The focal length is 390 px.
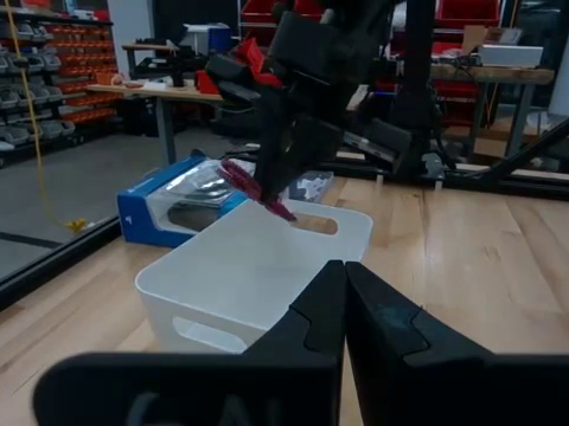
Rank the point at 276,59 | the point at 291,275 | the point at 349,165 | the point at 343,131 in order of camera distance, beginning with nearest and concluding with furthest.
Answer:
the point at 276,59 → the point at 343,131 → the point at 291,275 → the point at 349,165

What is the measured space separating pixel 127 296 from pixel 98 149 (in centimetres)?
450.8

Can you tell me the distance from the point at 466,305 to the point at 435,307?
0.033m

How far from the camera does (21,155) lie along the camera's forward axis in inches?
155.40

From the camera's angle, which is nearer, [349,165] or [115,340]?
[115,340]

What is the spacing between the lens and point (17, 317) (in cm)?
37.0

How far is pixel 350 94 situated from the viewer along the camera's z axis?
1.035 feet

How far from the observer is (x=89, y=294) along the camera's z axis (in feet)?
1.324

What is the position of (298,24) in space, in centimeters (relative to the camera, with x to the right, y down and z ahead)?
(1.0, -13.1, 26.5)

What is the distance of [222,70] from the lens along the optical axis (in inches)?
13.12

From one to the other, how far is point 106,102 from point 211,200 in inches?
197.46

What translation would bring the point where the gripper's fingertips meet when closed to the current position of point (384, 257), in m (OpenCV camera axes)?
(0.106, 0.035, 0.361)

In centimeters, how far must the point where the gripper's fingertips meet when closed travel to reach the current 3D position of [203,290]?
27.2

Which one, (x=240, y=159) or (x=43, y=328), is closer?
(x=43, y=328)

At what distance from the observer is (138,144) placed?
4.623 meters

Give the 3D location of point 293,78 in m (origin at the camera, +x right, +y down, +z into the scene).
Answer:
(0.008, -0.109, 0.313)

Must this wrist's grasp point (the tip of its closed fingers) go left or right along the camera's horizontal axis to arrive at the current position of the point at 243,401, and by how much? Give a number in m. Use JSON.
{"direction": "left", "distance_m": 0.022}

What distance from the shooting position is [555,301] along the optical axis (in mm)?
383

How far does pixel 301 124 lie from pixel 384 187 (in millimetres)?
433

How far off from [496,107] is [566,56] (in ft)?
4.487

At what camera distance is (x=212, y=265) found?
1.205ft

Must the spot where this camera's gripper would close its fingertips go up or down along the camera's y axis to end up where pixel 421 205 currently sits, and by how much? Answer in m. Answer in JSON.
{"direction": "up", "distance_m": 0.033}

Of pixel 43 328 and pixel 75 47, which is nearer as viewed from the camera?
pixel 43 328

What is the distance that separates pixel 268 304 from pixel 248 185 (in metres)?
0.128

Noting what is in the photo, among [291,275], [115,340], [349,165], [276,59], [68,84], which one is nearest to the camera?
[276,59]

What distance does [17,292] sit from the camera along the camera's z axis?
0.393 meters

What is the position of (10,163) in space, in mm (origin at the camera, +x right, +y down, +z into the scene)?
(-2630, -472, 3880)
